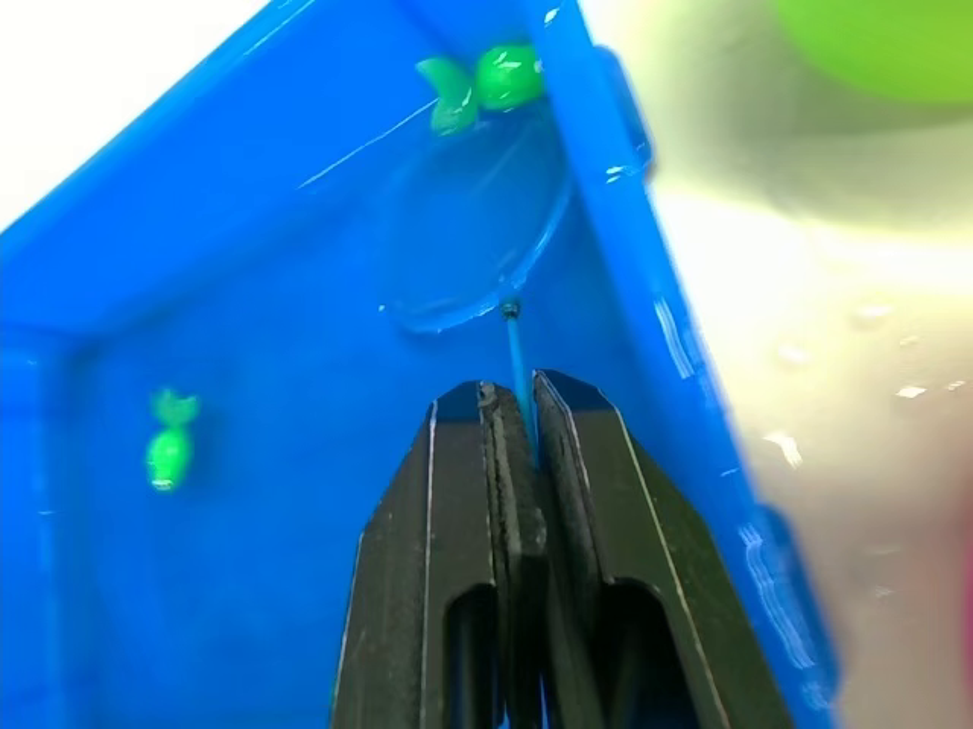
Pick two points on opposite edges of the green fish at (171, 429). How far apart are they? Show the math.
Physical size: about 3.6 cm
Edges: (164, 491), (176, 396)
Size in pixels = sqrt((176 - 164)^2 + (491 - 396)^2) = 96 px
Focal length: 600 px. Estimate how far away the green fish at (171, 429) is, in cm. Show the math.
Distance = focal length * physical size / size in pixels = 600 * 3.6 / 96 = 22.5 cm
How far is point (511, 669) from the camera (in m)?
0.062
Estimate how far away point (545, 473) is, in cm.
7.4
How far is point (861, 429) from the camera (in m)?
0.130
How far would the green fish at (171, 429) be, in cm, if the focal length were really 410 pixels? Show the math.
Distance = focal length * physical size / size in pixels = 410 * 3.6 / 96 = 15.4 cm
